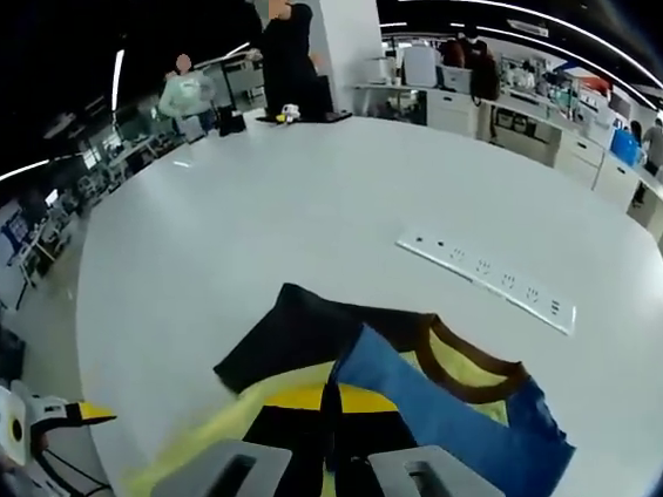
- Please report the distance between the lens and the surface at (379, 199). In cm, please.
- Around 44.9 centimeters
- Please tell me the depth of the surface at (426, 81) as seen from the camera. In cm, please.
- Around 168.6 centimeters
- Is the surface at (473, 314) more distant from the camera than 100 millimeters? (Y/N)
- Y
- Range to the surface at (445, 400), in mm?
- Around 180 millimeters
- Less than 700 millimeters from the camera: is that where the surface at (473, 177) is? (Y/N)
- Y
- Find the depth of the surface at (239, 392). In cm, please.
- Around 21.9 centimeters
